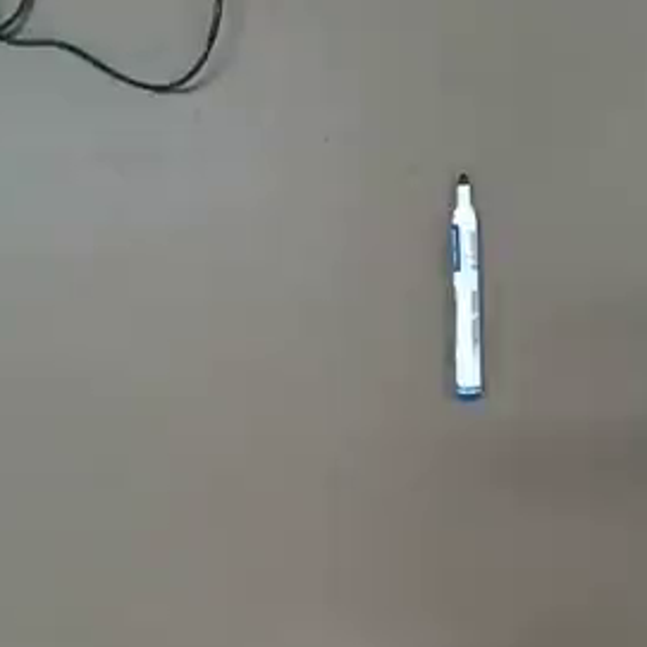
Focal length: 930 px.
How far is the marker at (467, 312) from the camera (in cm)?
56.9
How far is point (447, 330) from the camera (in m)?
0.577
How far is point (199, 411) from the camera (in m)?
0.594
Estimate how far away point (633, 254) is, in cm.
56.3
